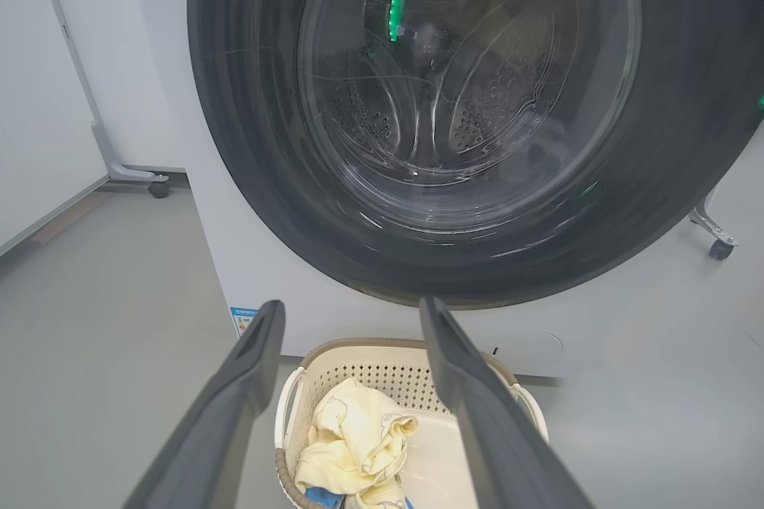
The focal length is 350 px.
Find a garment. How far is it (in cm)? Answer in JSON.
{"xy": [363, 426], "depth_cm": 43.6}
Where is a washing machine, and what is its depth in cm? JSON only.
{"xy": [457, 150], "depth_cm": 42.2}
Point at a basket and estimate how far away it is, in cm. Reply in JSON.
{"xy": [385, 363], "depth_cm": 51.7}
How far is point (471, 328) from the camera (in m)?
0.53
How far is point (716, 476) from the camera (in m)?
0.48
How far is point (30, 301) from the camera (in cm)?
77.7
